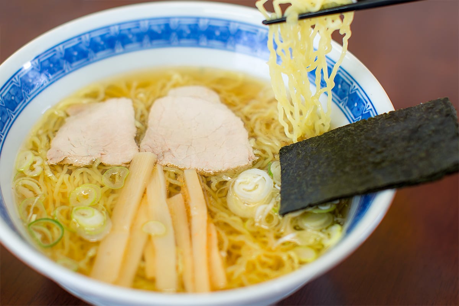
[request] Before I do anything, I need to know how wide the sliced green onion near 249,192 is. Give it in cm.
[reply] 2.5cm
[request] Guess how far the sliced green onion near 249,192 is from the lens.
A: 27.2cm
B: 103.7cm
C: 66.3cm
D: 42.4cm
[reply] A
